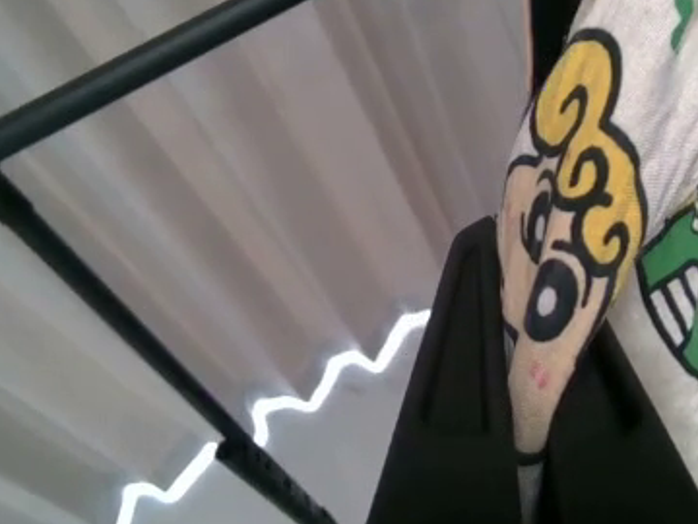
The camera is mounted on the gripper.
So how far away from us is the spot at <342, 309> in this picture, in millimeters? ~1537mm
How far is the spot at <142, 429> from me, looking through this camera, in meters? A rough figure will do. ~1.49m
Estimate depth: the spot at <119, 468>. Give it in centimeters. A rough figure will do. ~153cm
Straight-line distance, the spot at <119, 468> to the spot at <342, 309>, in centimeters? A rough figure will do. ~61cm
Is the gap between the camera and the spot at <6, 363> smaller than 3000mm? yes
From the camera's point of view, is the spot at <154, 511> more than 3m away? no
